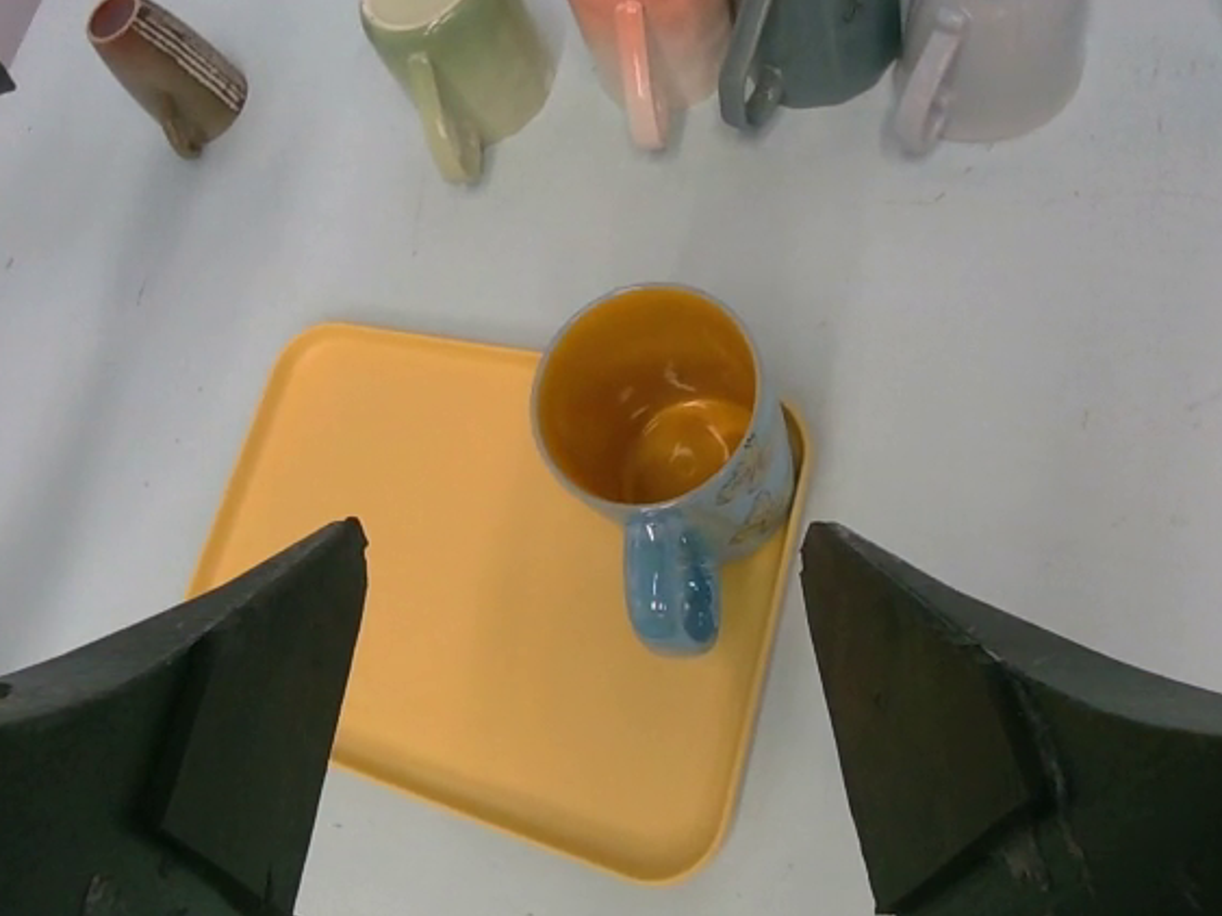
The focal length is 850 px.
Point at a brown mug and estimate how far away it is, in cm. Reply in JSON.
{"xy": [172, 70], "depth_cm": 54.6}
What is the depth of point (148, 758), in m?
0.077
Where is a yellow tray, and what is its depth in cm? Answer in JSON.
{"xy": [508, 700], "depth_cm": 39.8}
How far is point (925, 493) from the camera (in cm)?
37.0
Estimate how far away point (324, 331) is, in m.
0.497
